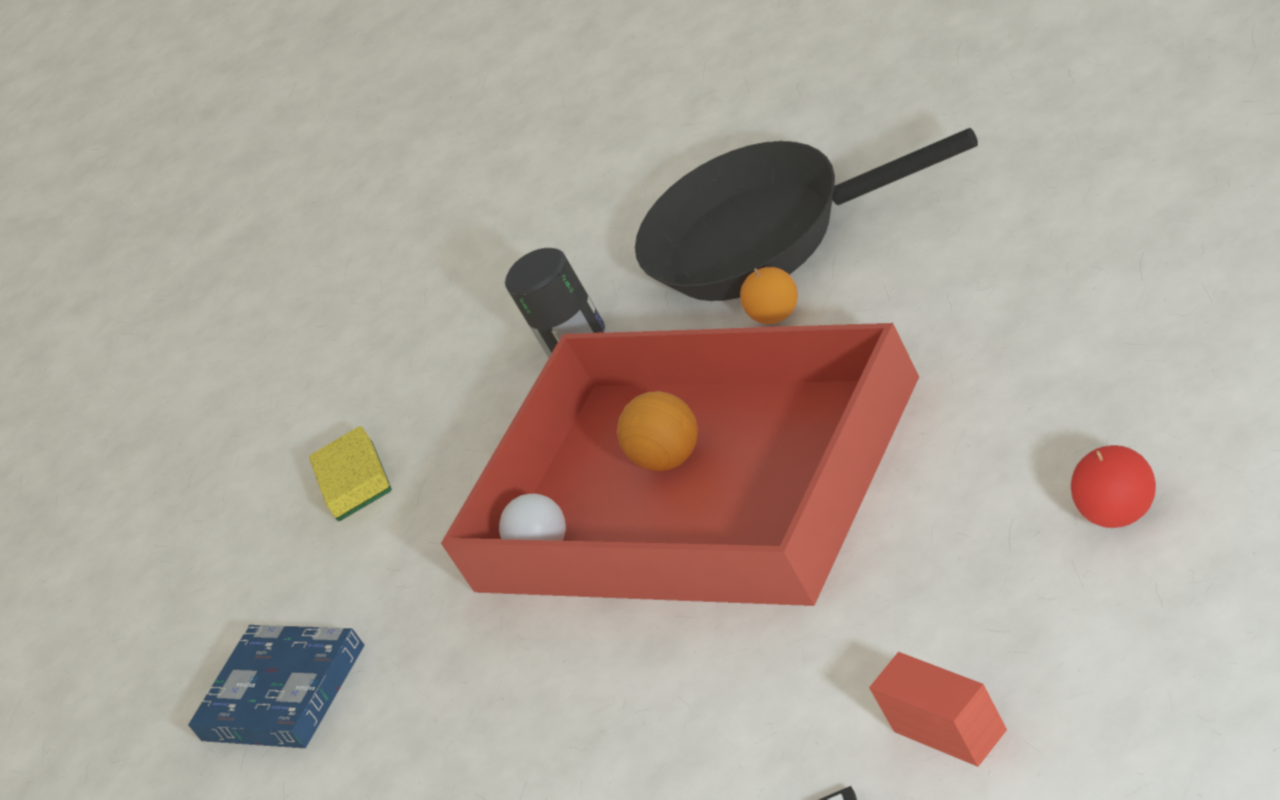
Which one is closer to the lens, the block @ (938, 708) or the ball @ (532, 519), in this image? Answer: The block.
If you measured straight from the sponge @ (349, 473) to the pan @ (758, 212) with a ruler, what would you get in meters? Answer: About 0.54m.
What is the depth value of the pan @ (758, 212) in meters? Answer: About 2.79m.
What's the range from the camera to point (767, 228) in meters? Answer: About 2.76m.
